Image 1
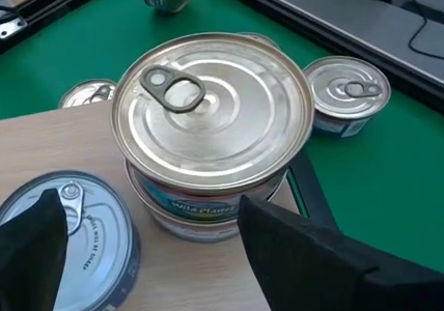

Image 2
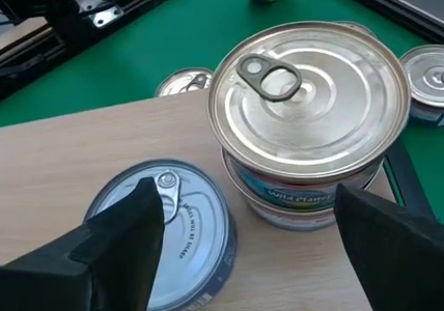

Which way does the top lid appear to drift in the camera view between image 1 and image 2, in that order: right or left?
Right
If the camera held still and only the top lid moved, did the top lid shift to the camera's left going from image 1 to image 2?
No
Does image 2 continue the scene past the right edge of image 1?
No
